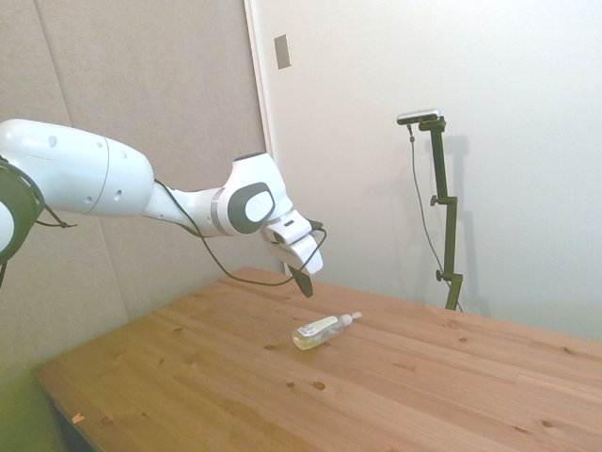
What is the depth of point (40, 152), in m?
0.425
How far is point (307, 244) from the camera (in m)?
0.729
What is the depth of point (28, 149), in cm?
41.8
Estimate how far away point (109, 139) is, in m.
0.500
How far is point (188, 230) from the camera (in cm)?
74.0
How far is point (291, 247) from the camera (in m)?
0.726
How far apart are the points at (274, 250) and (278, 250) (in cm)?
3.2
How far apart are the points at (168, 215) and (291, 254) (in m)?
0.252
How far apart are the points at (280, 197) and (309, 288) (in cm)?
23.4
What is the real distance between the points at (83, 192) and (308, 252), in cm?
39.9
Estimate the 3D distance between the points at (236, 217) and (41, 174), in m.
0.294
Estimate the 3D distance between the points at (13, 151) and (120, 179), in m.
0.114
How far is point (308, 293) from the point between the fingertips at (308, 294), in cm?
1.2
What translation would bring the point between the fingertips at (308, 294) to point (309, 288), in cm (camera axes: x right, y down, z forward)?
0.2, -1.5, -1.5
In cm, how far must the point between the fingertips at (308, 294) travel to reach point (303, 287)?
3.4
